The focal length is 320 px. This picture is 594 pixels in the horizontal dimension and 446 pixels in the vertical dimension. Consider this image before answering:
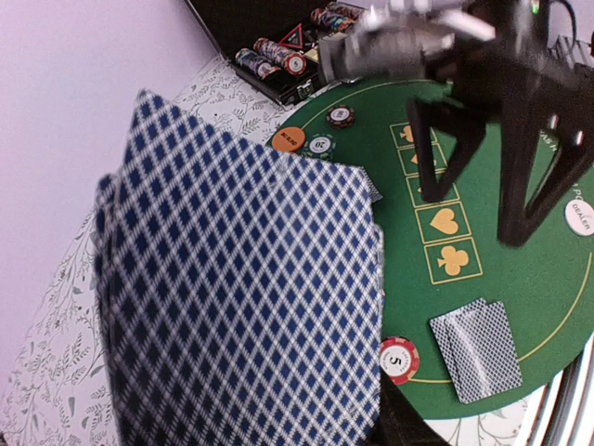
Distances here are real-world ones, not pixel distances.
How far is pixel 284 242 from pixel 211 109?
0.546 metres

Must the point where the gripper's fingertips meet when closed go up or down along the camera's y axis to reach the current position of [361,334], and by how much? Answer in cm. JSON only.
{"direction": "up", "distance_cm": 2.6}

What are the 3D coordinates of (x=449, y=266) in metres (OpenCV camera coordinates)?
(0.157, 0.048, 0.292)

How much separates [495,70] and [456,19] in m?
0.033

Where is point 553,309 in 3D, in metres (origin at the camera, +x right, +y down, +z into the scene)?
(0.257, 0.090, 0.232)

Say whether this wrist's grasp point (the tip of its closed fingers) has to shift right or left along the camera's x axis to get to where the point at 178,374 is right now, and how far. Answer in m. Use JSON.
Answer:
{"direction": "left", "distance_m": 0.019}

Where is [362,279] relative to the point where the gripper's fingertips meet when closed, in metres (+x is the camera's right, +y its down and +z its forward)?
(0.015, -0.038, -0.023)

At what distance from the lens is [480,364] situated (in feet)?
0.768

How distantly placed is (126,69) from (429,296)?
0.608 metres

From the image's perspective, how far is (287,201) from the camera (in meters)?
0.067

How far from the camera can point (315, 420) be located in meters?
0.056

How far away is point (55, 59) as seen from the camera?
14.43 inches

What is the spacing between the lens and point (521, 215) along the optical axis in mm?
120

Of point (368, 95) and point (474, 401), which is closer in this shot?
point (474, 401)

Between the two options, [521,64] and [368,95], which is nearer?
[521,64]

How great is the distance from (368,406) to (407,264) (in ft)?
0.863

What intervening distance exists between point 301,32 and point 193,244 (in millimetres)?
623

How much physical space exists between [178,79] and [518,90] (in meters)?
0.659

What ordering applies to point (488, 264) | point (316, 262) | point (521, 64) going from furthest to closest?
point (488, 264) → point (521, 64) → point (316, 262)

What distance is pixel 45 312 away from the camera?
1.391ft

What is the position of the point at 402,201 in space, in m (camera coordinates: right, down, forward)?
(0.122, -0.020, 0.343)

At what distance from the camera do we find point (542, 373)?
0.209 metres

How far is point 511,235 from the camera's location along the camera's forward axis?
0.125 m

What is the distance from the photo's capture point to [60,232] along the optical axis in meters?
0.463

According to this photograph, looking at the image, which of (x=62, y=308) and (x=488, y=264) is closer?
(x=488, y=264)

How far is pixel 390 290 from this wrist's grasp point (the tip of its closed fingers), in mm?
227

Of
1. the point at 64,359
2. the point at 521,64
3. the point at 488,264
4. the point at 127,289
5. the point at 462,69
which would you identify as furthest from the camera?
the point at 64,359
